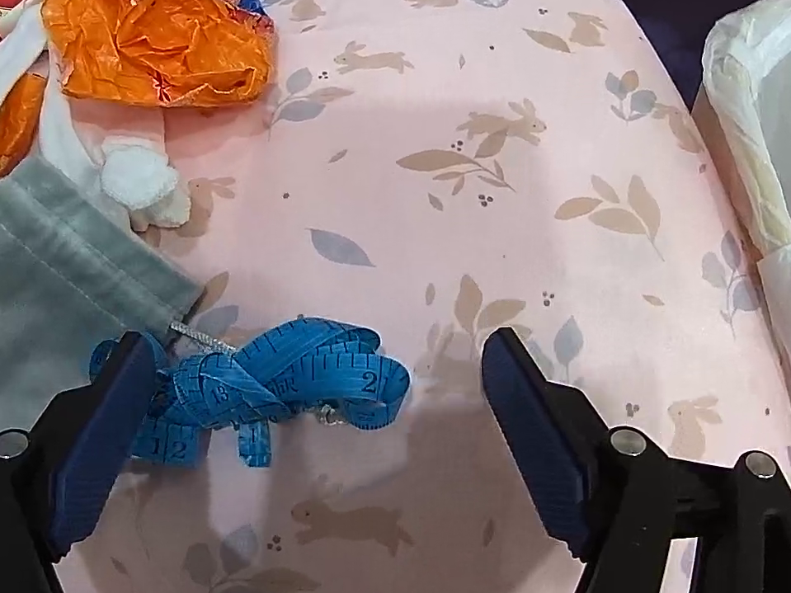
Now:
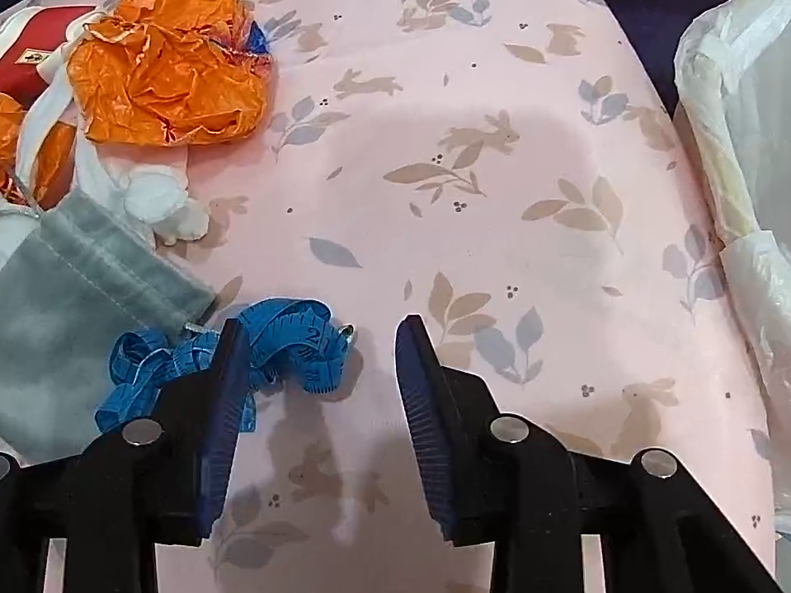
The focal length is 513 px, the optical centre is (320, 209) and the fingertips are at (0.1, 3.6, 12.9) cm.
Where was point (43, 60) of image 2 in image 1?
[2, 16]
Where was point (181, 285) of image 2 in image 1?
[167, 276]
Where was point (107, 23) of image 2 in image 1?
out of view
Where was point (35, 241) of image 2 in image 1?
out of view
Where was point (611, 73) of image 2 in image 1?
[637, 69]
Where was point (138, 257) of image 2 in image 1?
[115, 241]
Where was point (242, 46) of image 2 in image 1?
[238, 6]
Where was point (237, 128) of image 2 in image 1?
[248, 90]
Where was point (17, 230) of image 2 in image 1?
out of view
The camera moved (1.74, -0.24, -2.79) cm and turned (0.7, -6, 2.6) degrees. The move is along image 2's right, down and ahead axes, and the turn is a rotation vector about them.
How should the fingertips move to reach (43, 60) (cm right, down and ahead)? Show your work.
In image 1: (2, 16)
Lens distortion: too large to triangulate
Depth ≈ 26.6 cm
Right of the camera ≈ -16.6 cm
Down from the camera ≈ -8.9 cm
From the fingertips = (right, down, depth) - fingertips = (-16.6, -8.9, 26.6) - (0.1, 3.6, 12.9) = (-16.7, -12.5, 13.7) cm
If I closed now, would that point be between the fingertips? no
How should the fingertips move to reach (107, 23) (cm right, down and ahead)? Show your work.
In image 1: out of view, so can't triangulate
Depth ≈ 19.7 cm
Right of the camera ≈ -9.2 cm
Down from the camera ≈ -8.0 cm
From the fingertips = (right, down, depth) - fingertips = (-9.2, -8.0, 19.7) - (0.1, 3.6, 12.9) = (-9.3, -11.6, 6.8) cm
If I closed now, would that point be between the fingertips? no
